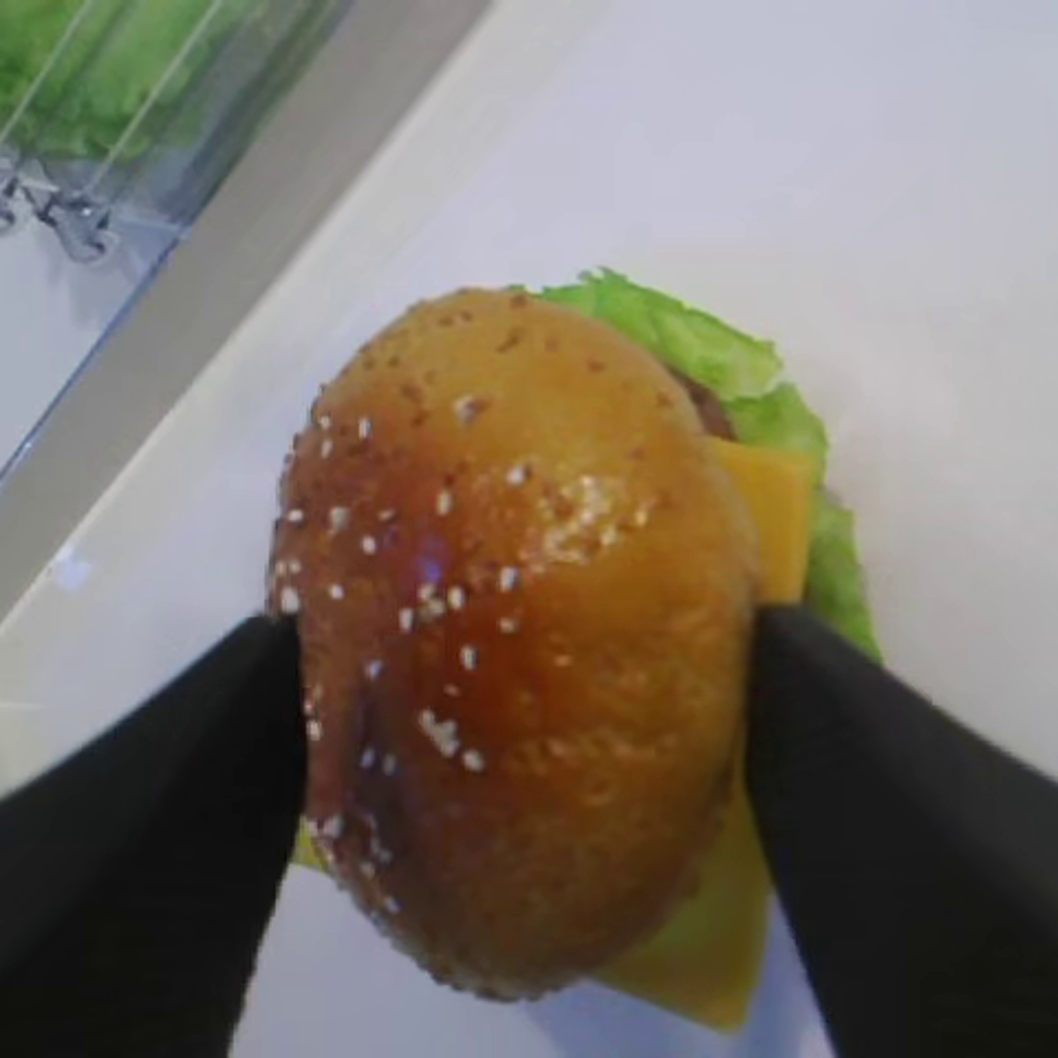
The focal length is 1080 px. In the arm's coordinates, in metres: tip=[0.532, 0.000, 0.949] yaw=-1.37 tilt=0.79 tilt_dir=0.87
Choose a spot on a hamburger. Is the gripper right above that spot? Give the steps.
Hamburger: pixel (516, 640)
Going straight down, the gripper lands at: (520, 728)
Error right in the picture ≈ 0.008 m
Error up in the picture ≈ 0.009 m
Picture right, in the arm's axes = (cos(yaw), sin(yaw)) = (cos(-1.37), sin(-1.37)) = (0.199, -0.980)
Picture up, in the arm's axes = (-sin(yaw), cos(yaw)) = (0.980, 0.199)
Move = error right · picture right + error up · picture up = 0.008 · (0.199, -0.980) + 0.009 · (0.980, 0.199) = (0.010, -0.006) m
Goal = tip + move = (0.532, 0.000) + (0.010, -0.006) = (0.542, -0.006) m
Length of the move = √(0.010² + (-0.006)²) = 0.012 m
Lined up (within 0.02 m)? 0.012 < 0.02, so yes
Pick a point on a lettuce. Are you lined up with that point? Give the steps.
Lettuce: pixel (743, 378)
Going straight down, the gripper lands at: (520, 728)
Error right in the picture ≈ 0.010 m
Error up in the picture ≈ 0.054 m
Picture right, in the arm's axes = (cos(yaw), sin(yaw)) = (cos(-1.37), sin(-1.37)) = (0.199, -0.980)
Picture up, in the arm's axes = (-sin(yaw), cos(yaw)) = (0.980, 0.199)
Move = error right · picture right + error up · picture up = 0.010 · (0.199, -0.980) + 0.054 · (0.980, 0.199) = (0.055, 0.001) m
Goal = tip + move = (0.532, 0.000) + (0.055, 0.001) = (0.587, 0.001) m
Length of the move = √(0.055² + 0.001²) = 0.055 m
Lined up (within 0.02 m)? 0.055 ≥ 0.02, so no
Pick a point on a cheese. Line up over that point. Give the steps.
Cheese: pixel (721, 926)
Going straight down, the gripper lands at: (520, 728)
Error right in the picture ≈ 0.007 m
Error up in the picture ≈ -0.026 m
Picture right, in the arm's axes = (cos(yaw), sin(yaw)) = (cos(-1.37), sin(-1.37)) = (0.199, -0.980)
Picture up, in the arm's axes = (-sin(yaw), cos(yaw)) = (0.980, 0.199)
Move = error right · picture right + error up · picture up = 0.007 · (0.199, -0.980) + (-0.026) · (0.980, 0.199) = (-0.024, -0.012) m
Goal = tip + move = (0.532, 0.000) + (-0.024, -0.012) = (0.508, -0.012) m
Length of the move = √((-0.024)² + (-0.012)²) = 0.027 m
Already lined up (within 0.02 m)? 0.027 ≥ 0.02, so no
